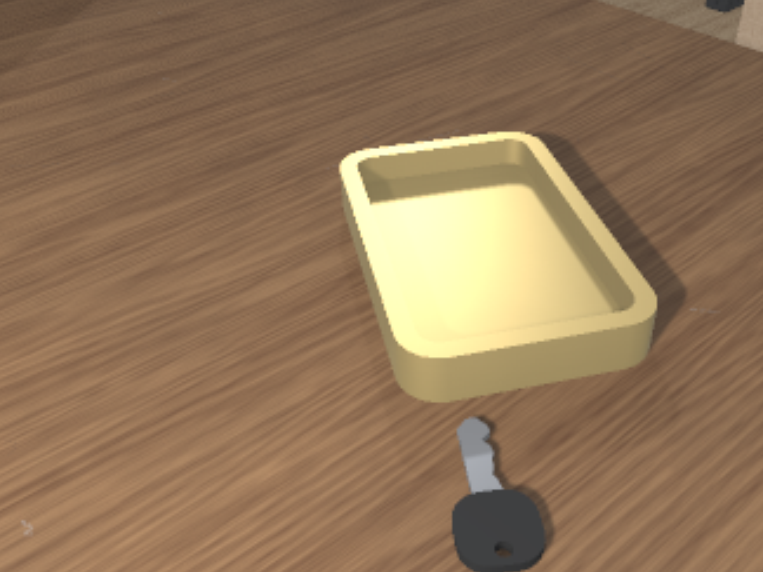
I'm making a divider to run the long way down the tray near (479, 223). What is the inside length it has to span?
roughly 0.098 metres

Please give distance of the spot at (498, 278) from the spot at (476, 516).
roughly 0.083 metres

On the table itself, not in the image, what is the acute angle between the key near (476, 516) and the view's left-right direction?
roughly 84°

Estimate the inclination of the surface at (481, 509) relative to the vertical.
roughly 90°

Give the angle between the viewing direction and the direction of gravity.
roughly 52°

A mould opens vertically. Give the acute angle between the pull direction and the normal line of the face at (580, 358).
roughly 90°

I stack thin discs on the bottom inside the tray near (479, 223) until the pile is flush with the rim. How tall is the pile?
roughly 0.010 metres

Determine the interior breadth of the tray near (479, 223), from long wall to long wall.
roughly 0.060 metres

